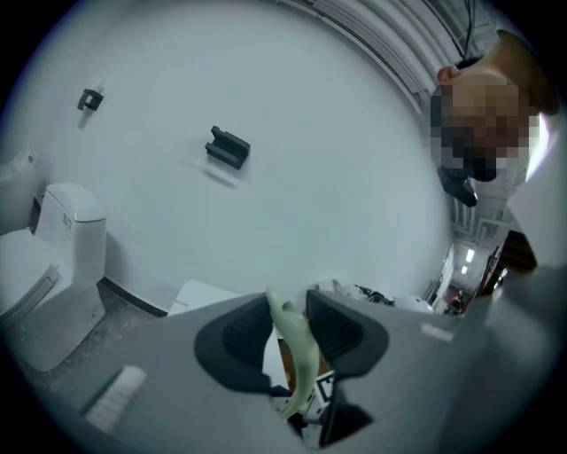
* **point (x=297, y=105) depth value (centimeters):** 55.2
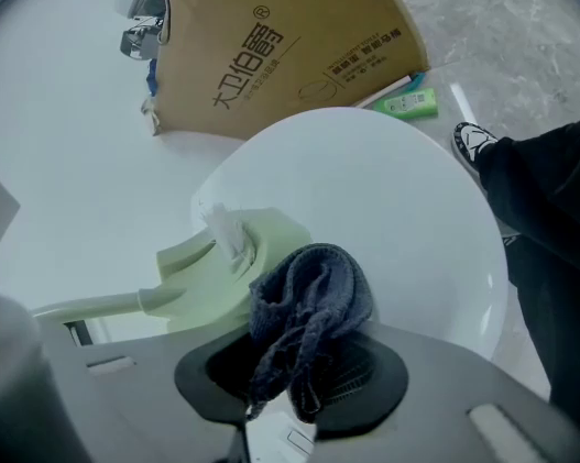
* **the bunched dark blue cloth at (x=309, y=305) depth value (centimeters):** 8.1
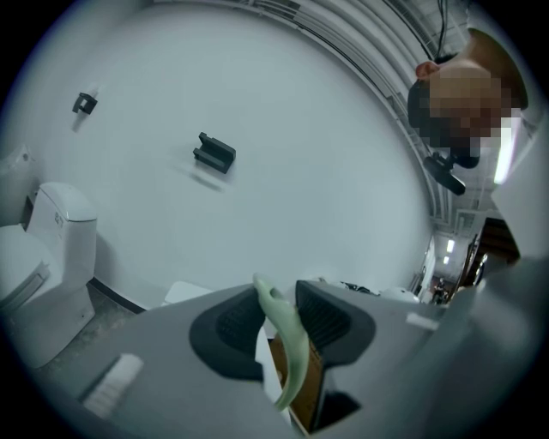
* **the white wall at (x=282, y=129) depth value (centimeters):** 62.6
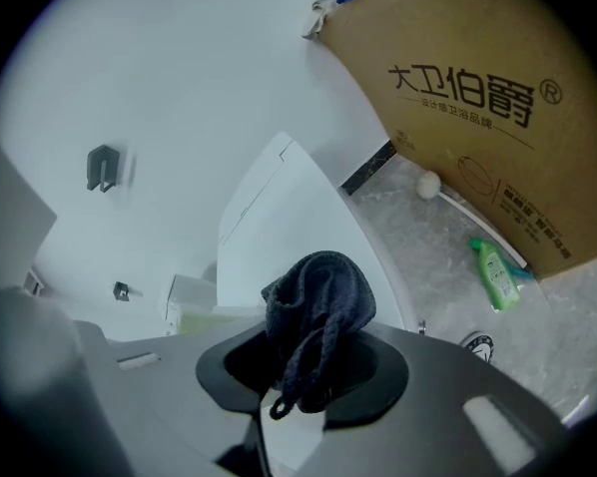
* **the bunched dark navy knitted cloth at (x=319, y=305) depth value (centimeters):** 8.3
